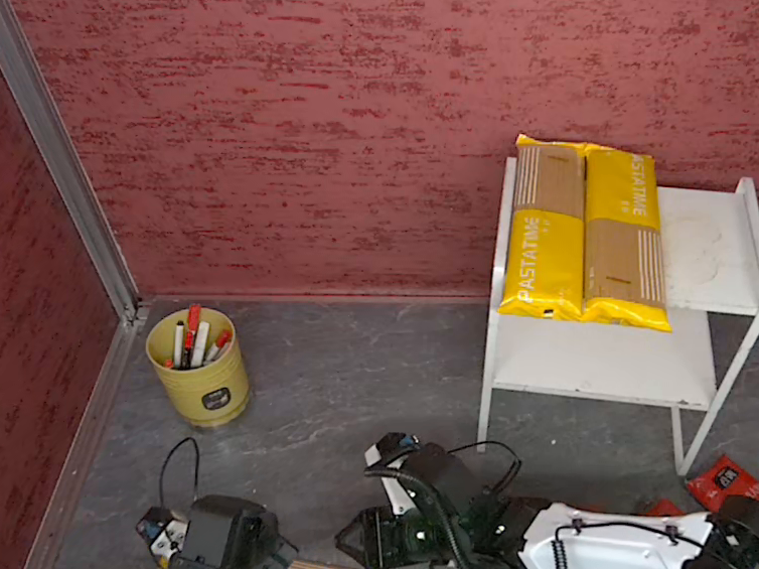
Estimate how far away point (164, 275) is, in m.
1.236
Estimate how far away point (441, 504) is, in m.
0.696
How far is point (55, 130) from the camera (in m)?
1.002
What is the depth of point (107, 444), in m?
1.053
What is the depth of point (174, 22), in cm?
89.8
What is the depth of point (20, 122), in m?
0.973
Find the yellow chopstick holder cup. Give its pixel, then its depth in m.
(196, 354), 1.022 m
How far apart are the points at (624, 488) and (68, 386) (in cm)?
83.2
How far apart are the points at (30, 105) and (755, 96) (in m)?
0.963
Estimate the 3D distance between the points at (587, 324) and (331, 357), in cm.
53.6
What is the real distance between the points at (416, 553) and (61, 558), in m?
0.505
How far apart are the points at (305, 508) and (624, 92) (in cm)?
70.1
